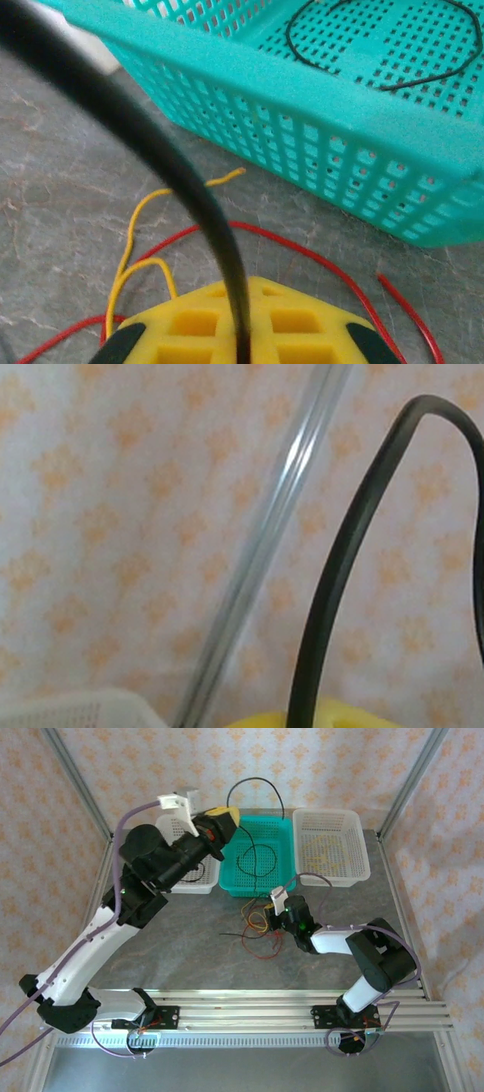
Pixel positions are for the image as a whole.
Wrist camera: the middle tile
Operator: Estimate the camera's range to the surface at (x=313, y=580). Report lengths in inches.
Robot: Close to 34.3 inches.
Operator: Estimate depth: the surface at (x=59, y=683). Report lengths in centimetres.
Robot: 80.5 centimetres or so.
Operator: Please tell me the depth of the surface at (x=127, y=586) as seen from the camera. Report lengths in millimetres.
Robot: Somewhere near 800 millimetres.
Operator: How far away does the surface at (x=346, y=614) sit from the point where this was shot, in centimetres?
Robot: Depth: 83.5 centimetres.
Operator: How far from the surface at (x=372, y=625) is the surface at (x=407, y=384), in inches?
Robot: ~12.7 inches
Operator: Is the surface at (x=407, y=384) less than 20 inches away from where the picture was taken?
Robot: No
